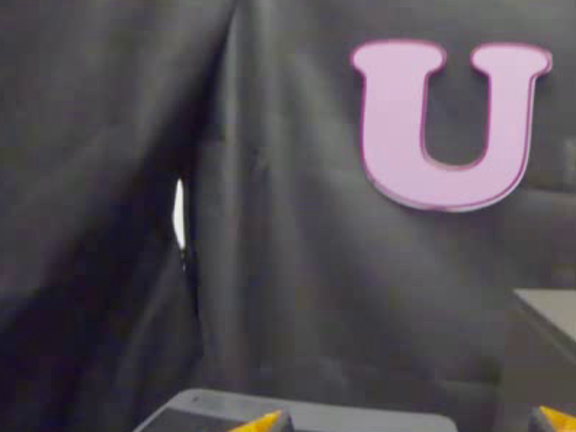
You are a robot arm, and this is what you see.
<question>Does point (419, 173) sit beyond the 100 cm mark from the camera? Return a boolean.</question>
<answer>False</answer>
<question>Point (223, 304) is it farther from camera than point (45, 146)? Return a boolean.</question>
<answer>True</answer>
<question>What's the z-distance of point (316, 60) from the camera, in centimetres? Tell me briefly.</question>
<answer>Looks like 77.0 cm.</answer>
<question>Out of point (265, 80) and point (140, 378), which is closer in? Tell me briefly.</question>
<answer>Point (140, 378) is closer to the camera.</answer>
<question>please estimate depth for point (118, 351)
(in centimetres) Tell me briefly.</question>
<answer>The depth is 63.9 cm.</answer>
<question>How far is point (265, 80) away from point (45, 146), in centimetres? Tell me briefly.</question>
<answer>My estimate is 42.5 cm.</answer>
